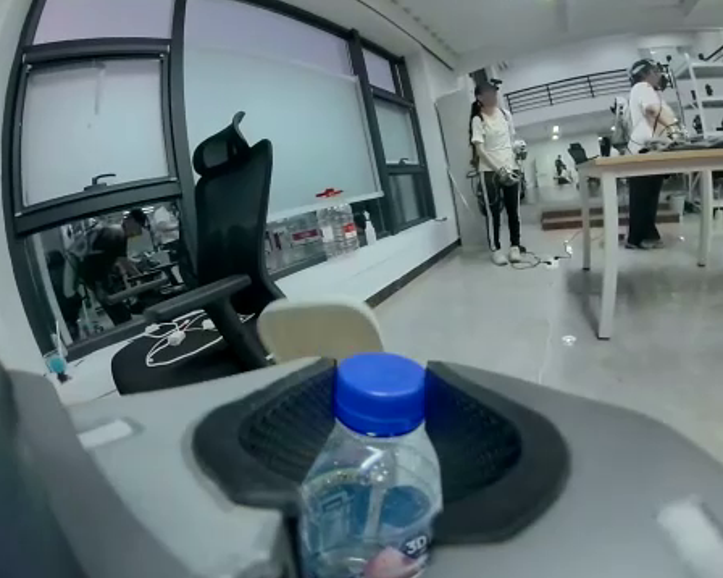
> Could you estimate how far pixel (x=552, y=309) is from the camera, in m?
1.120 meters
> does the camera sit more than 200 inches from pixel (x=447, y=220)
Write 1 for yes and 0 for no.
0
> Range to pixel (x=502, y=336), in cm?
107.8 centimeters
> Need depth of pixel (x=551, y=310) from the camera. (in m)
1.118 meters
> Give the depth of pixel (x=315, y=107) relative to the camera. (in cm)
159.7 centimeters
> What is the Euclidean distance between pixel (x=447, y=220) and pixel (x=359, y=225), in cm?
118.7 centimeters
